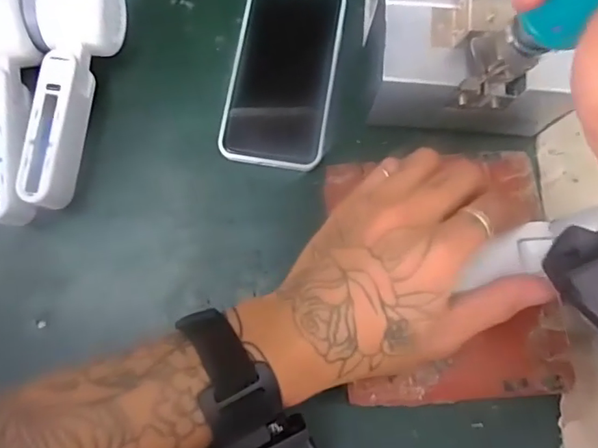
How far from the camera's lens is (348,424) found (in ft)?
1.092

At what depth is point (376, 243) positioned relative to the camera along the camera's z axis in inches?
10.16

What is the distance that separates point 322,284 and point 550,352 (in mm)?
144

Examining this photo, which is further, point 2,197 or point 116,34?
point 116,34

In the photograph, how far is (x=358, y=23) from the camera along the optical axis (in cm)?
38.7

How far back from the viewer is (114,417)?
0.226 metres

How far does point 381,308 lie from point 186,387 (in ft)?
0.321

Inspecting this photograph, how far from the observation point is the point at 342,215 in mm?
286

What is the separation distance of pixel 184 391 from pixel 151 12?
0.950ft

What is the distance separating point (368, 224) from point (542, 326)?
12.9 cm

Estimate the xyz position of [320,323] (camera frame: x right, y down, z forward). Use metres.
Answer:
(0.010, 0.049, 0.261)

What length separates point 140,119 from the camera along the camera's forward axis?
0.370 m

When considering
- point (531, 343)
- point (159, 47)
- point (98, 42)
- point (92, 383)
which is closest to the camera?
point (92, 383)

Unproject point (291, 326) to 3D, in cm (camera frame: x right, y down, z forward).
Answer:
(-0.4, 5.1, 26.4)

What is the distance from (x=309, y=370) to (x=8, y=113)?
252 millimetres

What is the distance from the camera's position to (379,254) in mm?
255

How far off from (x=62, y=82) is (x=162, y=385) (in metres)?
0.212

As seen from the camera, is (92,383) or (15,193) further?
(15,193)

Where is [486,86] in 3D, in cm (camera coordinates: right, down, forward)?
(11.0, -8.2, 30.2)

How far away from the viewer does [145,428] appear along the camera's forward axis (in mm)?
229

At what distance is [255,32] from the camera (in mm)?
377

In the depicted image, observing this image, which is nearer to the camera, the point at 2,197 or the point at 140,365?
the point at 140,365

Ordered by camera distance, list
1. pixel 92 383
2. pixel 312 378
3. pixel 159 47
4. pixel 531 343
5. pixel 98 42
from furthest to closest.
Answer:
pixel 159 47, pixel 98 42, pixel 531 343, pixel 312 378, pixel 92 383
